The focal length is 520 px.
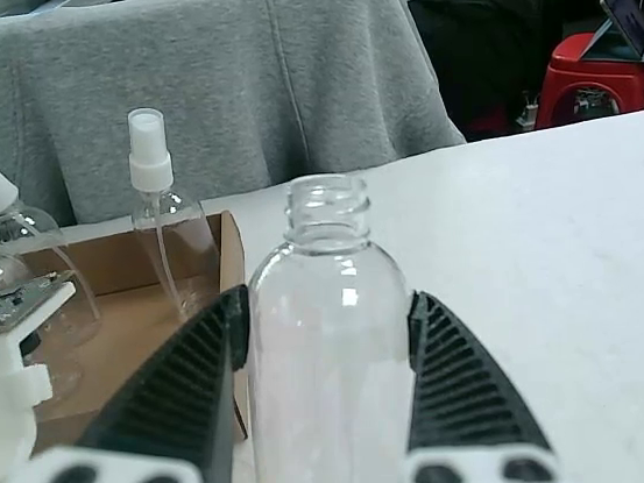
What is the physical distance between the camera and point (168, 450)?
0.276 feet

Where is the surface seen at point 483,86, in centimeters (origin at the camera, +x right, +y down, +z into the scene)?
(43.9, -42.1, 141.2)

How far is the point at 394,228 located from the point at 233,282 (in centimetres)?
15.8

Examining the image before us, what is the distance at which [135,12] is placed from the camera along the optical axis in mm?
396

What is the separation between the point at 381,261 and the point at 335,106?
35.1 cm

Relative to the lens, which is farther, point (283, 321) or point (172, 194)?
point (172, 194)

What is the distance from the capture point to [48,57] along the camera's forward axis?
0.407m

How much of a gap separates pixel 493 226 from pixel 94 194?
34.5 cm

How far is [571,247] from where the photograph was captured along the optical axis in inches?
14.83

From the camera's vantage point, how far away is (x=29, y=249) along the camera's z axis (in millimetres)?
321

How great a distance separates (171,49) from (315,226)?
33.4 cm

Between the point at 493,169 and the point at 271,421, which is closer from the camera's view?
the point at 271,421

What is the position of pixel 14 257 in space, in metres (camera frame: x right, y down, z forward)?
(-0.174, 0.009, 0.302)

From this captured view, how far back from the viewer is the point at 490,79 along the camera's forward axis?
55.48 inches

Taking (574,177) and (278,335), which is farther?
(574,177)

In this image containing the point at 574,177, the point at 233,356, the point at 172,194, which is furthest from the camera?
the point at 574,177

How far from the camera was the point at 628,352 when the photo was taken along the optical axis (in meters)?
0.295

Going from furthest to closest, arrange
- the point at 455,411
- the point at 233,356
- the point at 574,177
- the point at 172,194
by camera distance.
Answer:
the point at 574,177 → the point at 172,194 → the point at 233,356 → the point at 455,411

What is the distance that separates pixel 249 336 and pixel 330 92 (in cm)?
35.9

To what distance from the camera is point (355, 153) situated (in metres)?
0.477

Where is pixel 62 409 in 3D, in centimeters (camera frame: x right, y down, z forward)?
(-15.7, 10.2, 32.5)

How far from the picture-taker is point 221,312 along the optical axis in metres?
0.123

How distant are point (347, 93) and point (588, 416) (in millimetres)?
309
